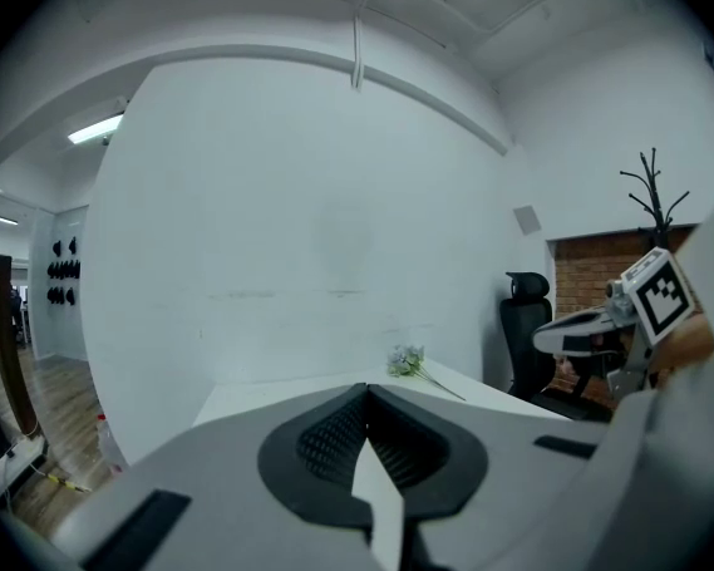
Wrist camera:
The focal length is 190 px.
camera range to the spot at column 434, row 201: 80.4 cm.
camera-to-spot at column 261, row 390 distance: 49.5 cm.
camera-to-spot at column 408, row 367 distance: 59.2 cm.
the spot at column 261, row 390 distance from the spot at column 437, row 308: 74.2 cm.
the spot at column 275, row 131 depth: 56.1 cm.
